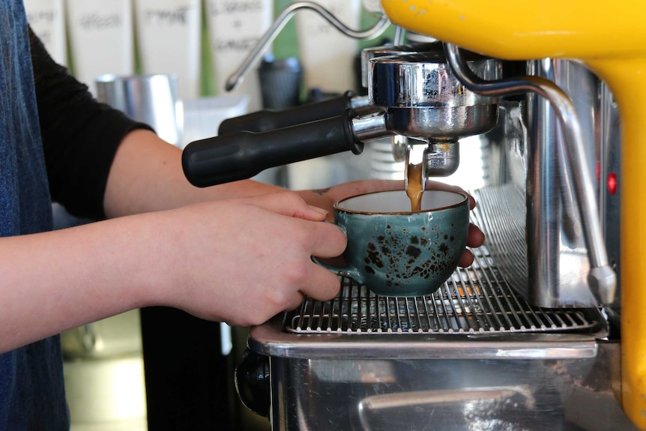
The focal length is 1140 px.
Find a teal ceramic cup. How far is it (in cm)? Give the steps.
Position in the image: (402, 240)
Opposite edges: (315, 259), (468, 231)
Apparent size = sqrt((468 - 315)^2 + (259 - 231)^2) = 156 px
Physical size ≈ 11.3 cm
Distance = focal length * physical size / apparent size = 1140 * 11.3 / 156 = 82.6 cm
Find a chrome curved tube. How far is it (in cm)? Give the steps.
Position in the image: (575, 156)
Opposite edges: (451, 43), (613, 297)
Apparent size = sqrt((613 - 451)^2 + (297 - 43)^2) = 301 px
Physical size ≈ 18.2 cm
Distance = focal length * physical size / apparent size = 1140 * 18.2 / 301 = 68.9 cm
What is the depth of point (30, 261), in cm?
77.8
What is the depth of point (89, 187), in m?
1.086
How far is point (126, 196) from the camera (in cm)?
107.6
